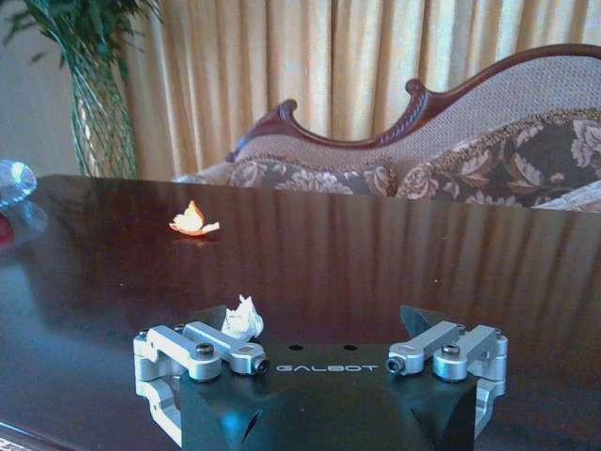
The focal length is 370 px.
Estimate how far from the lens the white scrap at (242, 320) is. (in feet) Format: JSON
Answer:
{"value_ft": 0.8}
Estimate how far from the lens pixel (586, 200) is. (in feet) Format: JSON
Answer:
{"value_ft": 3.3}
Estimate how far from the lens the yellow-orange scrap at (194, 221) is. (in feet) Format: JSON
Answer:
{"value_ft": 1.4}
Estimate how far from the lens pixel (547, 58) is. (in feet) Format: JSON
Answer:
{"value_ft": 4.5}
Estimate how far from the lens pixel (376, 66) is. (in feet) Format: JSON
Answer:
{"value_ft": 6.6}
Estimate how far from the lens pixel (213, 197) is. (in feet) Format: JSON
Answer:
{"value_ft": 1.8}
